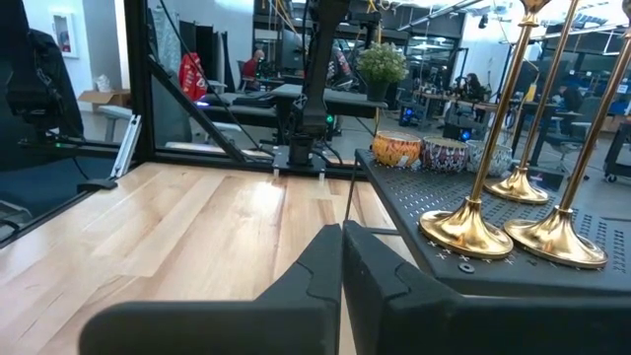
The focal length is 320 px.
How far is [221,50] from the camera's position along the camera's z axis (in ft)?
8.195

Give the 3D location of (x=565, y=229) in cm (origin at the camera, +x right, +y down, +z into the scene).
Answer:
(20.0, 4.0, 25.4)

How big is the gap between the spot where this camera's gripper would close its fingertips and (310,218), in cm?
44.7

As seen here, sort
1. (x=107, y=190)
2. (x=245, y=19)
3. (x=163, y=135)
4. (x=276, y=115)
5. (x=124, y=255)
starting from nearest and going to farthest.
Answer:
(x=124, y=255)
(x=107, y=190)
(x=163, y=135)
(x=276, y=115)
(x=245, y=19)

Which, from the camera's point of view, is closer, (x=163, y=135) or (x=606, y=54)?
(x=163, y=135)

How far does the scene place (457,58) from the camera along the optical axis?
4.052 meters

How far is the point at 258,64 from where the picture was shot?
3244 millimetres

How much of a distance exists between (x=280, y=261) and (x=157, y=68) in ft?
1.693

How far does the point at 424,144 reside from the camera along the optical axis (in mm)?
433

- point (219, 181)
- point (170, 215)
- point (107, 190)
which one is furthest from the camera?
point (219, 181)

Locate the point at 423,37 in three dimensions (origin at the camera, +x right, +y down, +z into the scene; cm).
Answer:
(136.1, -178.1, 402.4)

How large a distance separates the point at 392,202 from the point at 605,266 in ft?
0.519

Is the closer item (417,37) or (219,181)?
(219,181)

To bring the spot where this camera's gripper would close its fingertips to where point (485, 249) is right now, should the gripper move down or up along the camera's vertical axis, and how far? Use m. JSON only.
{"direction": "down", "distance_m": 0.030}

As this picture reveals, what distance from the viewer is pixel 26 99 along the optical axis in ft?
2.205

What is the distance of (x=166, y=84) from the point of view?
2.231ft

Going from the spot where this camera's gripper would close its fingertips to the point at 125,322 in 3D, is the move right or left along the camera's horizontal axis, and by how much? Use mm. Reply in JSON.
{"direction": "left", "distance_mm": 31}

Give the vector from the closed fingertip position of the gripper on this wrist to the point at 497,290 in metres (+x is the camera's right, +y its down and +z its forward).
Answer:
(0.101, 0.050, 0.086)

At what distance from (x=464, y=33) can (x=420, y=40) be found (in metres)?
0.579

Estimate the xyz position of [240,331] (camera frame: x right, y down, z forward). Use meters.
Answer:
(-0.008, 0.017, 0.035)

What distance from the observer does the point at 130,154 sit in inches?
27.06

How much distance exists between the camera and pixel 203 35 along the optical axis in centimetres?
241.7

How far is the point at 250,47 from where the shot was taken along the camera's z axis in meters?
3.674

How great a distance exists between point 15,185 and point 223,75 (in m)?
2.131

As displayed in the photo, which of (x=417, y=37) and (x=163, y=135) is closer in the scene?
(x=163, y=135)

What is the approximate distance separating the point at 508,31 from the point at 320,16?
14.315 ft

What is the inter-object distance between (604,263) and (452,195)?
13.5 centimetres
